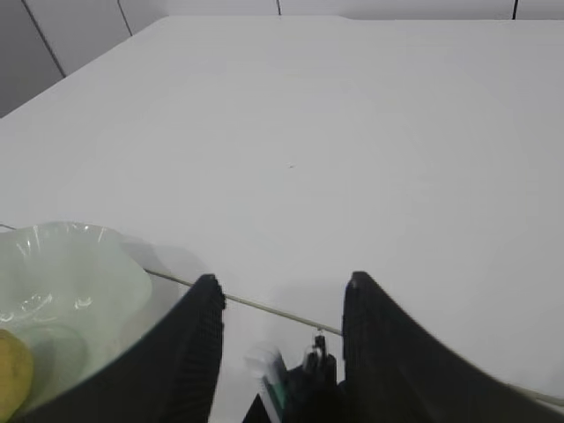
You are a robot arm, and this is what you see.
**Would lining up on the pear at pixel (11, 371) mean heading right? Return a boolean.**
False

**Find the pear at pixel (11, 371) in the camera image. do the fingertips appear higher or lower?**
Higher

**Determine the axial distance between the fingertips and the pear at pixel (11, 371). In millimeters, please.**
112 millimetres

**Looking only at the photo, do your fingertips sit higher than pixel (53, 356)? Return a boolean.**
True

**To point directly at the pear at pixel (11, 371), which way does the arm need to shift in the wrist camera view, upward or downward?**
Down

